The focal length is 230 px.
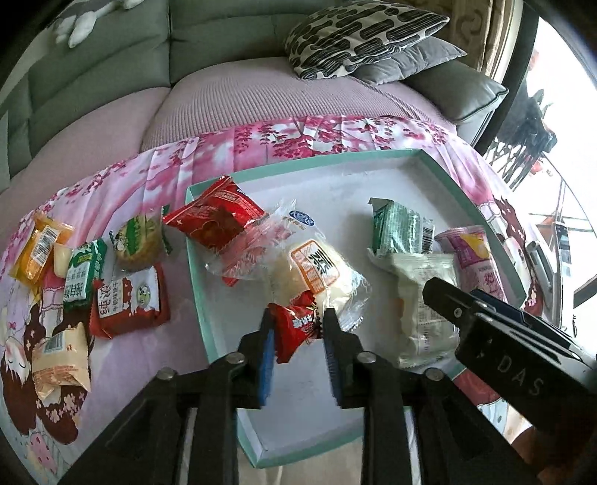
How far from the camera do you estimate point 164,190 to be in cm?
22.5

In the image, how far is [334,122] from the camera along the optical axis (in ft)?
1.039

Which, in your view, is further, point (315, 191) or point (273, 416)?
point (315, 191)

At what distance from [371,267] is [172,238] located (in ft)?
0.608

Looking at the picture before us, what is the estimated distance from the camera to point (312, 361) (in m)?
0.151

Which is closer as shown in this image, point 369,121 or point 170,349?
point 170,349

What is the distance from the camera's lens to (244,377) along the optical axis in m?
0.073

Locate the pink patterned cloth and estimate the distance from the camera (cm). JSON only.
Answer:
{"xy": [261, 146], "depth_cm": 26.9}

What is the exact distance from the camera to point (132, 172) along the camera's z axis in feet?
0.802

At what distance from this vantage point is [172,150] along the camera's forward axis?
0.896ft

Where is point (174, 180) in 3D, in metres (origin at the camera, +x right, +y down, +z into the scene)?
(-0.146, -0.091, 0.234)

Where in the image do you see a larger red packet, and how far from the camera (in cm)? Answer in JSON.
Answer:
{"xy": [216, 216], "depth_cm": 15.5}

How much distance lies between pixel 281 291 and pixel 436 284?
3.66 inches

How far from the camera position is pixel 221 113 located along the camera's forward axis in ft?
1.093

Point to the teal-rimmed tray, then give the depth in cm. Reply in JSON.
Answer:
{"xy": [193, 246], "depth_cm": 16.7}

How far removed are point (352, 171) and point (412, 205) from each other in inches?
3.12

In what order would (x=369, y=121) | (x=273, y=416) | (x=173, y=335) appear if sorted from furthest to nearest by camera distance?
(x=369, y=121) > (x=173, y=335) > (x=273, y=416)

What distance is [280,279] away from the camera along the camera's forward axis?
135 mm

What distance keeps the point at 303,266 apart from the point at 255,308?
60 mm

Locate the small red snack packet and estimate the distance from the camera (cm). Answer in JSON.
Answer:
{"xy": [294, 327], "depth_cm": 10.5}

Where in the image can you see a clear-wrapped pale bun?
(317,269)

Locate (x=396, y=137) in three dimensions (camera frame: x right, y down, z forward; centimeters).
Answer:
(16.3, -19.7, 31.4)
